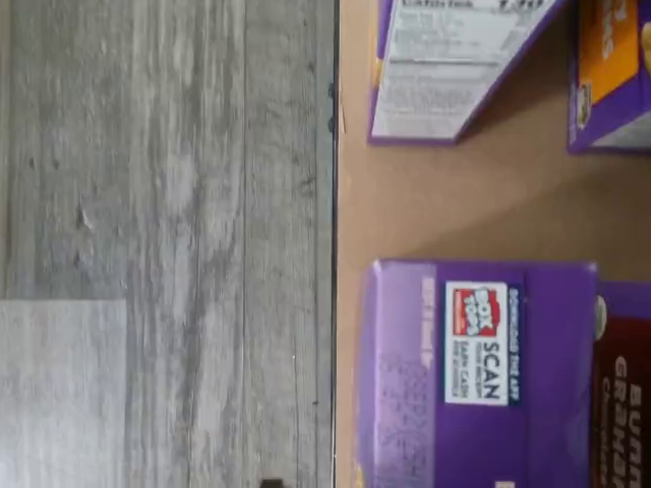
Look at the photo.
Q: Please report the distance between the lens and pixel x=104, y=111. Report lengths in millimetres.
A: 409 millimetres.
Q: Distance of pixel x=592, y=24 from the lens in millimetres?
A: 297 millimetres.
Q: How far away does pixel x=217, y=388 sit from the point where this was shot in millimetres?
A: 399 millimetres.
Q: What's the range from the camera to pixel x=24, y=423 in millimetres?
A: 401 millimetres.
Q: What's the camera depth reading for pixel x=128, y=142 in millimetres?
A: 407 millimetres.
Q: What's the as-the-crow-flies distance from pixel x=165, y=179 to pixel x=24, y=423 in millimetres?
A: 183 millimetres.
Q: What is the Euclidean distance between pixel x=104, y=111 and pixel x=592, y=24 in millimetres?
A: 299 millimetres.
Q: what depth is pixel x=165, y=179 at
Report lengths in millimetres.
A: 406 millimetres.
